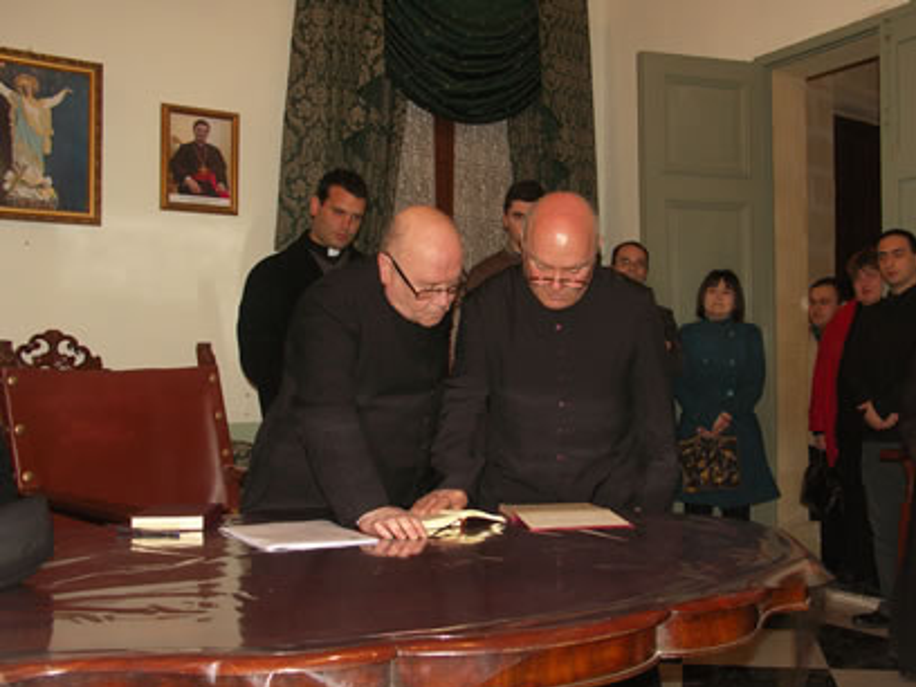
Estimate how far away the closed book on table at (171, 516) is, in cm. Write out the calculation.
Opposite edges: (128, 523), (222, 516)
Physical span ~ 18.1 cm
Apparent span = sqrt((222 - 128)**2 + (523 - 516)**2) = 94 px
Focal length ~ 950 px
Distance = focal length * physical span / apparent span = 950 * 18.1 / 94 = 182.9 cm
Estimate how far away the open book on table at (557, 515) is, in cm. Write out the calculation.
Opposite edges: (506, 519), (621, 515)
Physical span ~ 22.7 cm
Apparent span = sqrt((621 - 506)**2 + (519 - 515)**2) = 115 px
Distance = focal length * physical span / apparent span = 950 * 22.7 / 115 = 187.5 cm
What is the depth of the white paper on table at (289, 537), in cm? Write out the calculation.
Opposite edges: (220, 529), (377, 542)
Physical span ~ 29.0 cm
Apparent span = sqrt((377 - 220)**2 + (542 - 529)**2) = 158 px
Distance = focal length * physical span / apparent span = 950 * 29.0 / 158 = 174.4 cm
